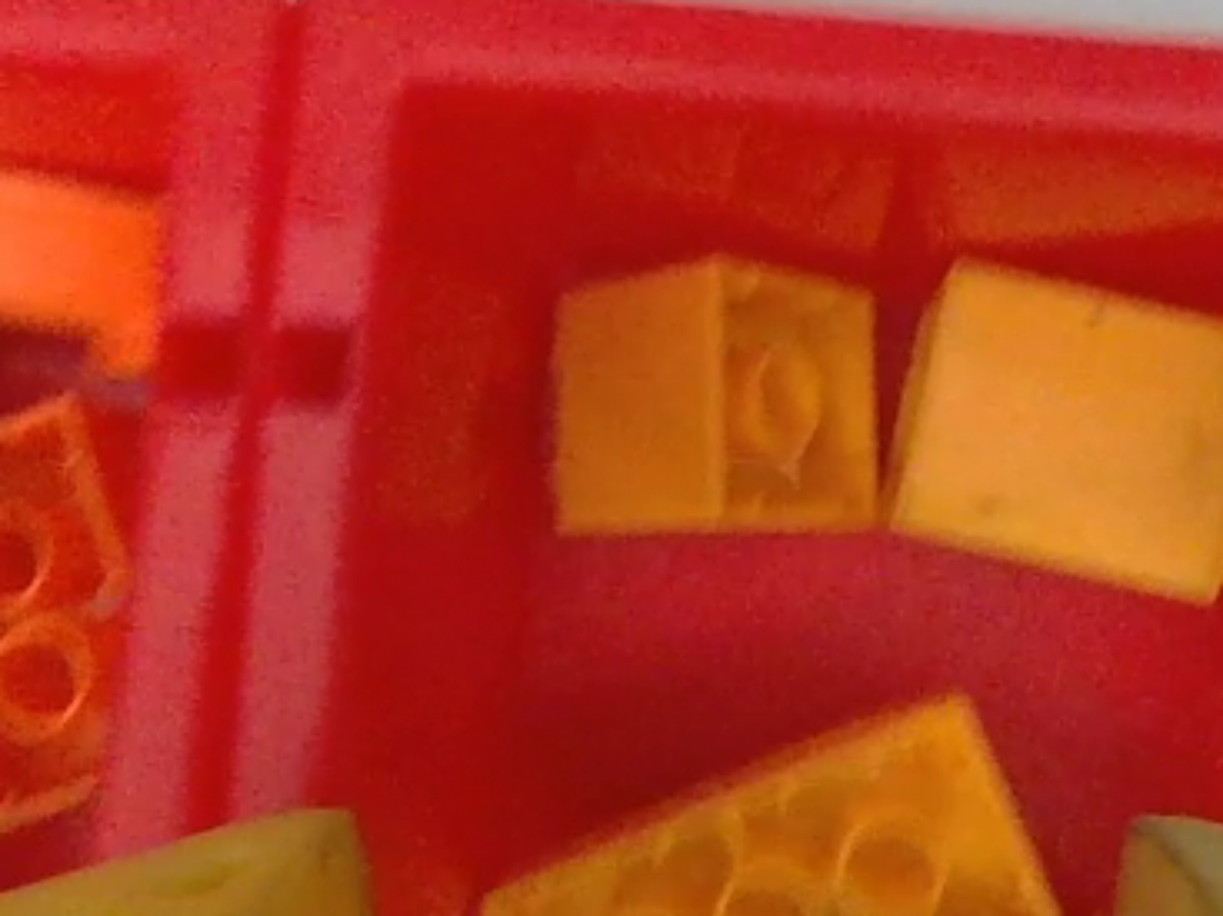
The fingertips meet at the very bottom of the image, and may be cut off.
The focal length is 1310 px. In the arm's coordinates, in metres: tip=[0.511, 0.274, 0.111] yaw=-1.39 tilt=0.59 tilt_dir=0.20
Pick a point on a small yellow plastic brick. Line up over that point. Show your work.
Small yellow plastic brick: pixel (841, 894)
Where the gripper would land: (749, 744)
Offset right in the picture ≈ 0.010 m
Offset up in the picture ≈ -0.017 m
Picture right, in the arm's axes = (cos(yaw), sin(yaw)) = (cos(-1.39), sin(-1.39)) = (0.180, -0.984)
Picture up, in the arm's axes = (-sin(yaw), cos(yaw)) = (0.984, 0.180)
Move = offset right × picture right + offset up × picture up = 0.010 × (0.180, -0.984) + (-0.017) × (0.984, 0.180) = (-0.015, -0.013) m
Goal = tip + move = (0.511, 0.274) + (-0.015, -0.013) = (0.496, 0.261) m
Distance to move = √((-0.015)² + (-0.013)²) = 0.01985 m
Already lined up (within 0.02 m)? 0.01985 < 0.02, so yes
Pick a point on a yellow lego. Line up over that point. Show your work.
Yellow lego: pixel (714, 378)
Where the gripper would land: (749, 744)
Offset right in the picture ≈ -0.005 m
Offset up in the picture ≈ 0.044 m
Picture right, in the arm's axes = (cos(yaw), sin(yaw)) = (cos(-1.39), sin(-1.39)) = (0.180, -0.984)
Picture up, in the arm's axes = (-sin(yaw), cos(yaw)) = (0.984, 0.180)
Move = offset right × picture right + offset up × picture up = -0.005 × (0.180, -0.984) + 0.044 × (0.984, 0.180) = (0.042, 0.013) m
Goal = tip + move = (0.511, 0.274) + (0.042, 0.013) = (0.553, 0.287) m
Distance to move = √(0.042² + 0.013²) = 0.044 m
Already lined up (within 0.02 m)? 0.044 ≥ 0.02, so no
